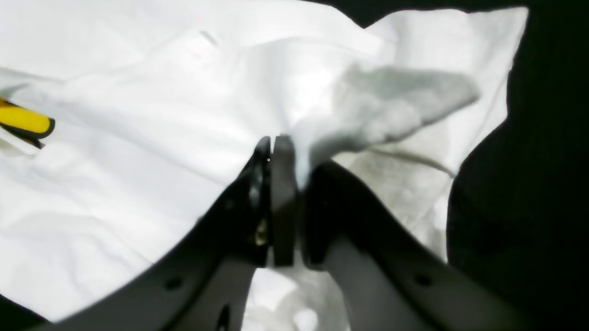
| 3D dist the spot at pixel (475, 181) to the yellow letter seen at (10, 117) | 26 centimeters |
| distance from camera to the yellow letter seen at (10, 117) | 16 centimeters |
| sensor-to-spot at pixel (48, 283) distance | 16 centimeters |
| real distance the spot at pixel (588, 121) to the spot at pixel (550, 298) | 11 centimeters |
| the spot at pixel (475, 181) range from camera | 18 centimeters |
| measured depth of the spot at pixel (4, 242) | 18 centimeters |
